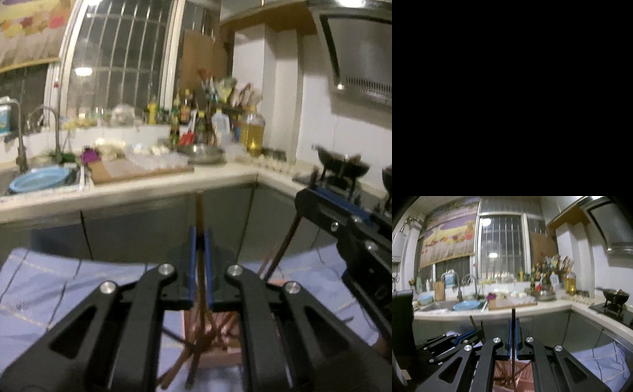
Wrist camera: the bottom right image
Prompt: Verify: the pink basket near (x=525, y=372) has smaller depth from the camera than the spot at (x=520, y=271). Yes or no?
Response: Yes

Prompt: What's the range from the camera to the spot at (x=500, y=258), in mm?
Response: 1263 mm

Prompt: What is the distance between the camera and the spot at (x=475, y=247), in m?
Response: 1.023 m

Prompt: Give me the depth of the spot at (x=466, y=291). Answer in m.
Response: 1.050 m

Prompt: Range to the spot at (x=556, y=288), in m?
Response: 0.945 m

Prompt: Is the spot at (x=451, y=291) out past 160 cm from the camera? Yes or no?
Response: No

